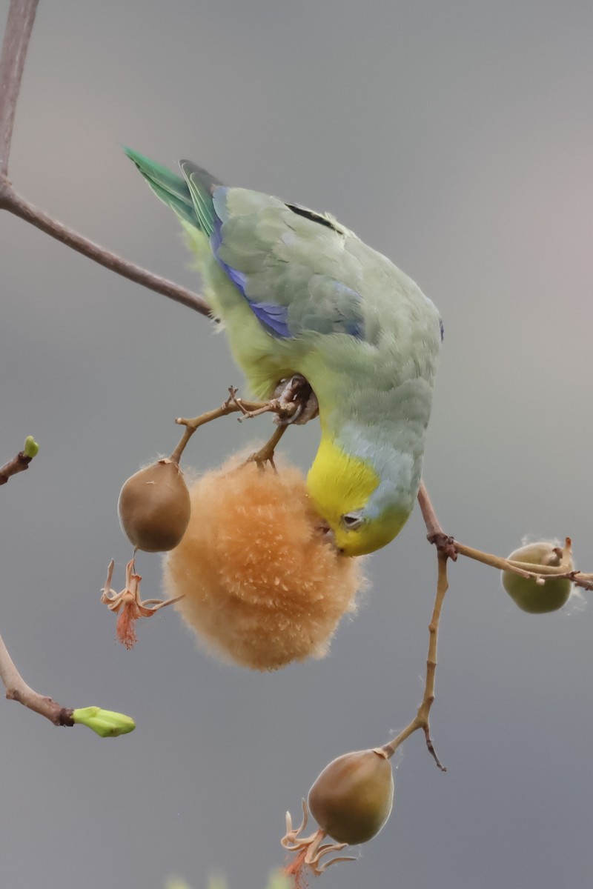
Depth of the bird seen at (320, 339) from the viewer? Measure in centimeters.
Somewhere near 43.2 centimeters.
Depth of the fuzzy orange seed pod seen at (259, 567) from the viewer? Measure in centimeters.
Somewhere near 35.6 centimeters.
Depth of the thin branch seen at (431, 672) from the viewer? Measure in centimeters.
Somewhere near 37.3 centimeters.
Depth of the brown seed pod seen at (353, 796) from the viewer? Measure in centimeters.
Somewhere near 36.8 centimeters.
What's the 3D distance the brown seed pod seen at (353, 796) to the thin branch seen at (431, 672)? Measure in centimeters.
Around 3.8 centimeters.
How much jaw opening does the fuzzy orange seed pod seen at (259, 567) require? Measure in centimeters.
About 5.3 centimeters.
